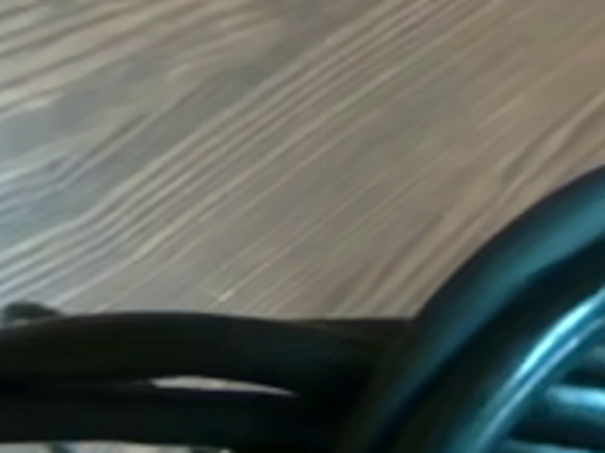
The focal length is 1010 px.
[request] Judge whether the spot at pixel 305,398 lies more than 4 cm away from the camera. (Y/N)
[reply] Y
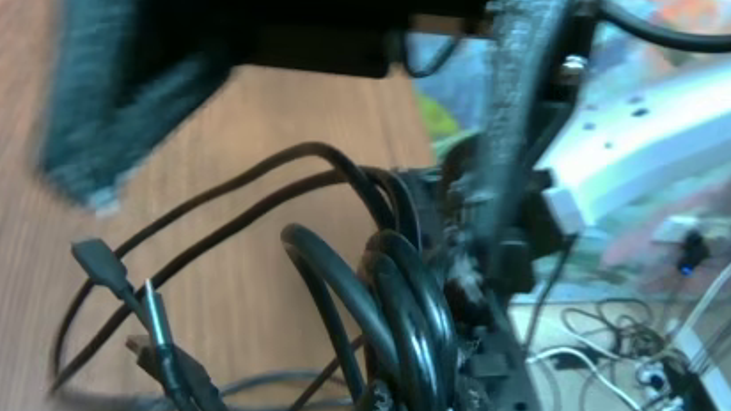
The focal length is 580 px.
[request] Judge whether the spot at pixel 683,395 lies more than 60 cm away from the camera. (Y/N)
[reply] Y
